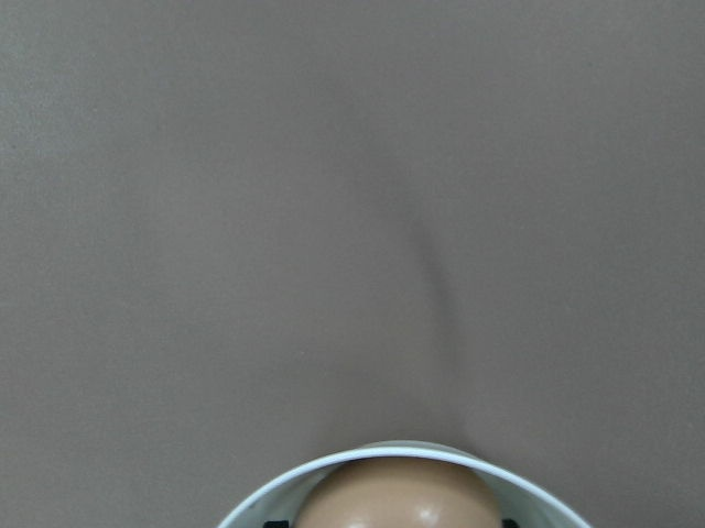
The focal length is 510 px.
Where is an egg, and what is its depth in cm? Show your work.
Pixel: (388, 492)
Endpoints: (311, 492), (491, 492)
Span in the image = 491 - 311 = 180 px
Actual span ~ 5.1 cm
Distance = focal length * actual span / span in the image = 510 * 5.1 / 180 = 14.4 cm
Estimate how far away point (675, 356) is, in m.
0.156
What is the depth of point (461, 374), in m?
0.164
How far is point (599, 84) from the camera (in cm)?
16.1
